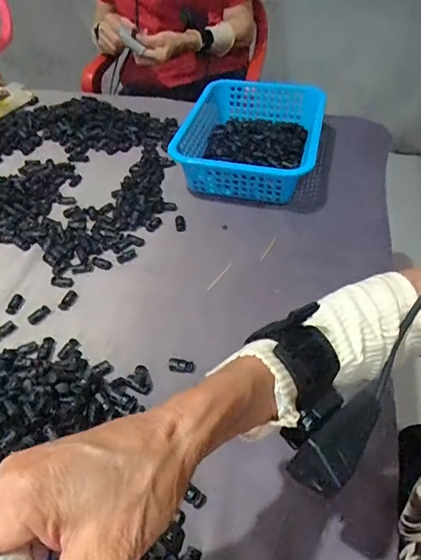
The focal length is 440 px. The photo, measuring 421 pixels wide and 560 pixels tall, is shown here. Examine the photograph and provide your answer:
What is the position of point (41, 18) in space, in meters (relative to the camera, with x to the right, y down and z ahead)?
(-0.508, -0.786, 1.322)

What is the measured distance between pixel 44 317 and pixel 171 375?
0.599 feet

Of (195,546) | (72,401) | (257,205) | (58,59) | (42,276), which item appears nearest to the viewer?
(195,546)

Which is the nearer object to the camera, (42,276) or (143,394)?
(143,394)

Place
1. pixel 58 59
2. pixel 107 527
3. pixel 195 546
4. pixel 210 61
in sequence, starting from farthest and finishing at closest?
pixel 58 59
pixel 210 61
pixel 195 546
pixel 107 527

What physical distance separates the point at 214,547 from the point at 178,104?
0.849 m

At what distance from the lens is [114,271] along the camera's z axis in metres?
0.605

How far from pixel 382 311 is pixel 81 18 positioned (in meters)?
1.294

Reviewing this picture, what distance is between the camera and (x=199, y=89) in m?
1.105

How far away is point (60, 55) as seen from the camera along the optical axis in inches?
53.87

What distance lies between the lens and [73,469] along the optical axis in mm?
174

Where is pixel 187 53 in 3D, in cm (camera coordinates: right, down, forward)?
(-5.1, -50.8, 98.3)

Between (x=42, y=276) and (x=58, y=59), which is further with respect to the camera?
(x=58, y=59)

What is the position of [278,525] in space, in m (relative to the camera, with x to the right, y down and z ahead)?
(0.059, 0.211, 0.377)

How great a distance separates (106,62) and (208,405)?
3.804ft

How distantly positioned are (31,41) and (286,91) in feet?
3.295

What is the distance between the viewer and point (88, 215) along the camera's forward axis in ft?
2.228

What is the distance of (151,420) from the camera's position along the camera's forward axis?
0.671 feet

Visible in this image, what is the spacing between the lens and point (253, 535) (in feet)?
1.222

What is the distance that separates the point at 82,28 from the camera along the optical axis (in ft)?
4.108

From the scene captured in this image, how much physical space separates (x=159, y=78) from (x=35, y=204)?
21.86 inches

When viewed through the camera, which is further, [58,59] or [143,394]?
[58,59]

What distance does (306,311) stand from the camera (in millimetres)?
261
